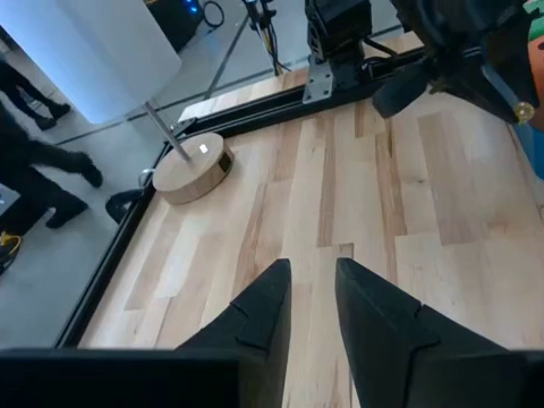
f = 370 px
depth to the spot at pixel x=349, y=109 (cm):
57.7
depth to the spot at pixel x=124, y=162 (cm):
311.4
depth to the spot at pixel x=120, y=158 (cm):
319.1
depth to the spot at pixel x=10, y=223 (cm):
290.6
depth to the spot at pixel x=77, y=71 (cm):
44.3
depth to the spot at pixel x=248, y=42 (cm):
385.4
